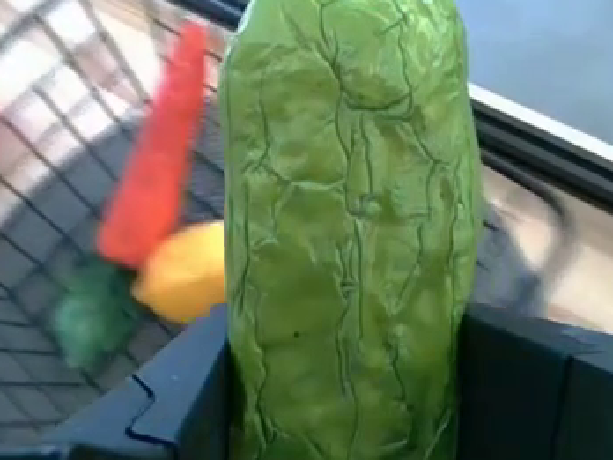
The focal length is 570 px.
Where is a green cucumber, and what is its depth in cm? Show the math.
Position in the image: (351, 208)
Edge pixels: (226, 251), (476, 248)
Apparent span = sqrt((476 - 226)^2 + (251 - 248)^2) = 250 px
Actual span ≈ 3.8 cm
Distance = focal length * actual span / apparent span = 570 * 3.8 / 250 = 8.7 cm
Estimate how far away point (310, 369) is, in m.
0.081
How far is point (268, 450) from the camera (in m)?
0.083
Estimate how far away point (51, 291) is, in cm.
36.6
